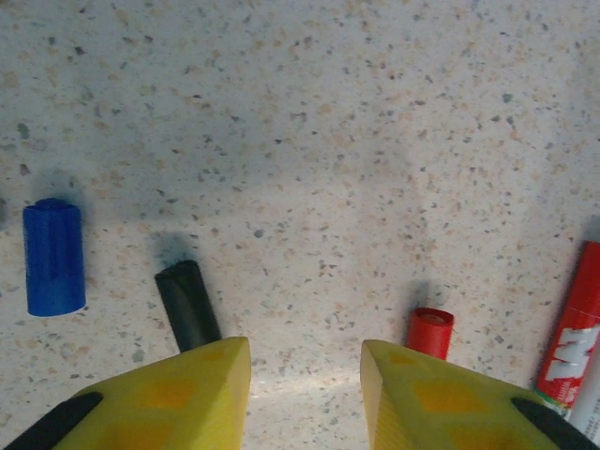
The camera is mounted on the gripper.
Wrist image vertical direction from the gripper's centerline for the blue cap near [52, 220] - up
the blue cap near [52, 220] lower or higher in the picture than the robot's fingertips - higher
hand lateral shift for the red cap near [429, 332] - right by 4.8 cm
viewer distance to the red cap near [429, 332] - 14.0 cm
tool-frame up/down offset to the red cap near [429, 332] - down by 2.8 cm
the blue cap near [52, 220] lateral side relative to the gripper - left
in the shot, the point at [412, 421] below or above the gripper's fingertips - below
